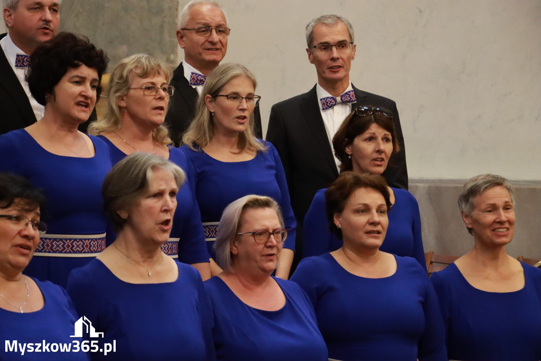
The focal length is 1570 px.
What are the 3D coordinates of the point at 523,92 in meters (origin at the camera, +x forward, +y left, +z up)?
(12.20, -1.97, 0.68)

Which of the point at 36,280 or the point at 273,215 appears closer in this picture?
the point at 36,280

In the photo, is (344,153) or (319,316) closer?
(319,316)

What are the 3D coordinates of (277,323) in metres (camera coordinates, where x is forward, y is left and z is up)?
(5.61, -0.02, -0.51)

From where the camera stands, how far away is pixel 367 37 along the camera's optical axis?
41.4 feet

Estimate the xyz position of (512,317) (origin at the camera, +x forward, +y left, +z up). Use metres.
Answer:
(6.41, -0.99, -0.56)

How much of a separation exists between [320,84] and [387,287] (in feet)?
7.87

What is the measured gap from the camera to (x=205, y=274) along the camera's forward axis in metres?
6.45

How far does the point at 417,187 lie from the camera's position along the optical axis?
11.8m

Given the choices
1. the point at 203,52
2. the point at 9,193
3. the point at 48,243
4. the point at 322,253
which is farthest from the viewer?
the point at 203,52

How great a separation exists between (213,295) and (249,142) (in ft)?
5.27

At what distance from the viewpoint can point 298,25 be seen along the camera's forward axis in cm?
1257

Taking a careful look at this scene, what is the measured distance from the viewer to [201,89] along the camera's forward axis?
7937mm

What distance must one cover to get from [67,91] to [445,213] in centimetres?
603

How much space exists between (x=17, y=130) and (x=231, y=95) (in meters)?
1.44

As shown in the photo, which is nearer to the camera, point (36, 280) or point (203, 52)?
point (36, 280)

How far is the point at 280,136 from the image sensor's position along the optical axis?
8.02 m

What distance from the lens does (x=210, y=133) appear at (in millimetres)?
7016

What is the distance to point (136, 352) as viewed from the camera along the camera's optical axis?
190 inches

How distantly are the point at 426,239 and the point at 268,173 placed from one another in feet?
15.8

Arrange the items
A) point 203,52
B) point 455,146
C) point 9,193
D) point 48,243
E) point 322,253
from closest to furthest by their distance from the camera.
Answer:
point 9,193, point 48,243, point 322,253, point 203,52, point 455,146

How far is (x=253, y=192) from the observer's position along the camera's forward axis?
6762 mm

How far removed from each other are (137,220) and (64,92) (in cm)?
86
